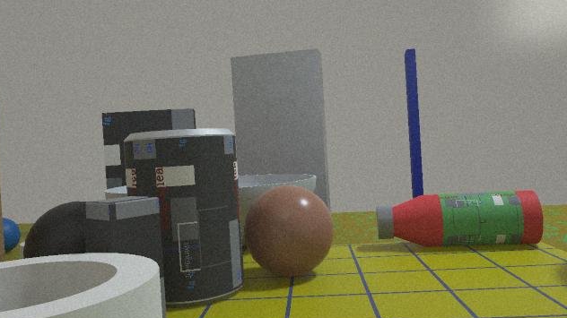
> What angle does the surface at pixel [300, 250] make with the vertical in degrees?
15 degrees.
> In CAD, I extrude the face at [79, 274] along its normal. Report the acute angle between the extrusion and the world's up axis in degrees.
90 degrees.
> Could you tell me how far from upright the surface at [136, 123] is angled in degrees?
0 degrees.
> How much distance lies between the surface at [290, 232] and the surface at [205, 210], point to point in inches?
2.4 in.
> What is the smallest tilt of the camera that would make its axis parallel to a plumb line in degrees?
89 degrees.
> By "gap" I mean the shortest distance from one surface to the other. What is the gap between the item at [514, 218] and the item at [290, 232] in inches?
2.6 in.
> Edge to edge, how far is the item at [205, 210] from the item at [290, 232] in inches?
0.2 in.
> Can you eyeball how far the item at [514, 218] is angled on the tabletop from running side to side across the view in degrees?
9 degrees.
